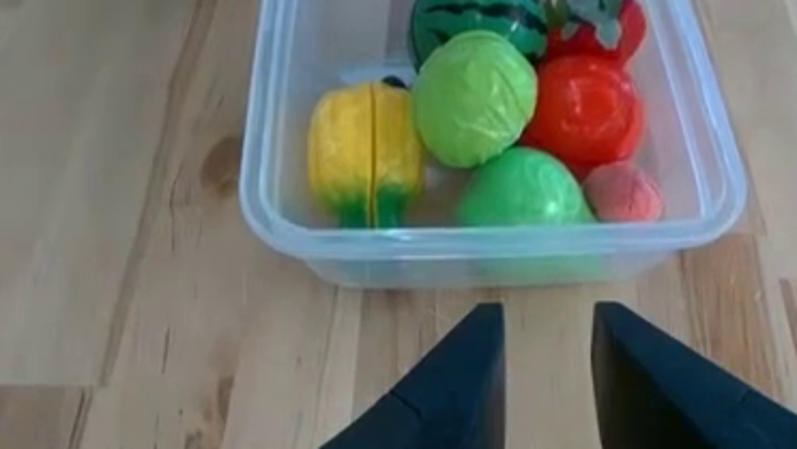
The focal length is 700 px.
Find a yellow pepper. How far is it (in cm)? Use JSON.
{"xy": [361, 136], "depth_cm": 26.9}
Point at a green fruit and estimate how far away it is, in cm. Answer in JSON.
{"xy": [475, 78], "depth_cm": 25.6}
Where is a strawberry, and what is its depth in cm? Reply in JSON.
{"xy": [596, 16], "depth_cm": 30.5}
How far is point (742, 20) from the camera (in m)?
0.397
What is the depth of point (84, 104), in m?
0.320
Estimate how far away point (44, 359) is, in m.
0.257
